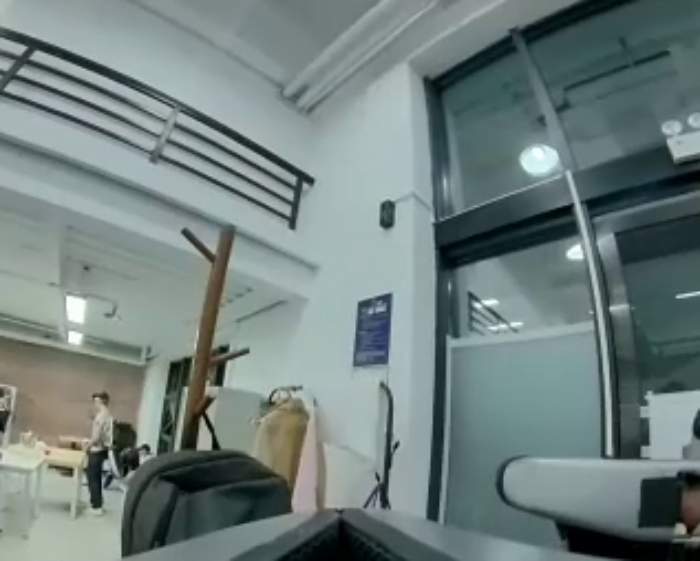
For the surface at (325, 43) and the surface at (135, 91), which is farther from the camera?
surface at (325, 43)
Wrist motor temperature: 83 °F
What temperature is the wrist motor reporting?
The wrist motor is reporting 83 °F.
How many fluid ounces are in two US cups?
16 fluid ounces
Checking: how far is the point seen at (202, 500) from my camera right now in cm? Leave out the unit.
41
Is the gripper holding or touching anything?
Nothing can be seen held in the gripper.
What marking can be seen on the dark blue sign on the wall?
Lines of pale, unreadable text
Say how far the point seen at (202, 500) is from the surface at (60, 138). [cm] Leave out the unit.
231
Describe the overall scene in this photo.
This is a tilted, upward-looking view of a bright indoor space with white walls, a railed upper level and tall dark-framed glass on the right. A wooden coat stand and some hanging clothes are near the middle. Further back on the left, a person stands by some tables.
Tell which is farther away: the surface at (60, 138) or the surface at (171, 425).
surface at (171, 425)
